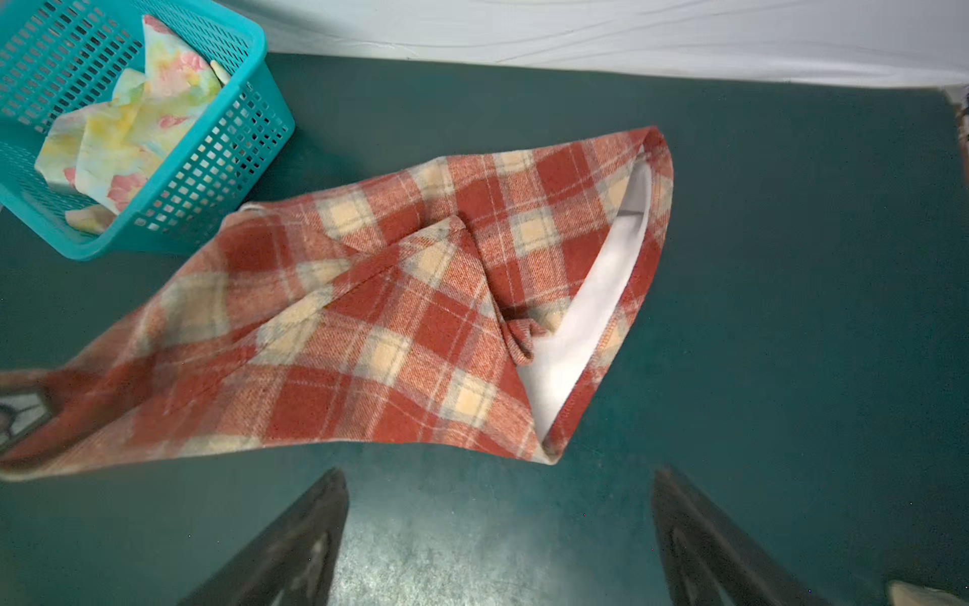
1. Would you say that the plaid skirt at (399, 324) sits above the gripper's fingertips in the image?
Yes.
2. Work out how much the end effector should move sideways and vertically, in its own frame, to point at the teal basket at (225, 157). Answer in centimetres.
The sideways and vertical offset from the gripper's axis to the teal basket at (225, 157) is 28 cm left and 5 cm up.
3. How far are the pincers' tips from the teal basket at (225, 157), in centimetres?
The Euclidean distance from the gripper fingertips to the teal basket at (225, 157) is 43 cm.
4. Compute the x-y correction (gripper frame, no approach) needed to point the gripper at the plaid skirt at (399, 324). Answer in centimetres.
The in-plane displacement from the gripper axis to the plaid skirt at (399, 324) amounts to 9 cm left and 9 cm down.
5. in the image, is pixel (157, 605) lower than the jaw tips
Yes.
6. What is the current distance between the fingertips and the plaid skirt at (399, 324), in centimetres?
Measured at the fingertips, my distance to the plaid skirt at (399, 324) is 25 cm.
